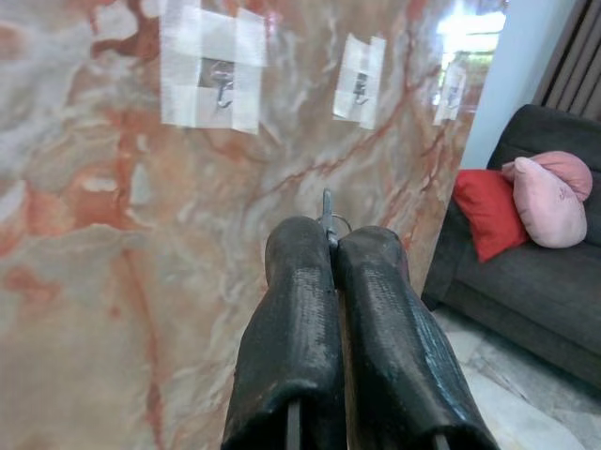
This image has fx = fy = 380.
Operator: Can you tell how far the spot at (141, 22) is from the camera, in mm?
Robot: It's about 251mm away.
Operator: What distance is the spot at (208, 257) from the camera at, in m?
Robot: The spot at (208, 257) sits about 0.371m away.
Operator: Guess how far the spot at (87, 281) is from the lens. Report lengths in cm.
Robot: It's 28.7cm away.
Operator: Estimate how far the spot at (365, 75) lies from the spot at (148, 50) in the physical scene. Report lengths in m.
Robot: I get 0.277m.
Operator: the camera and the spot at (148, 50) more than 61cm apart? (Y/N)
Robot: N
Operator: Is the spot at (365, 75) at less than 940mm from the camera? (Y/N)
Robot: Y
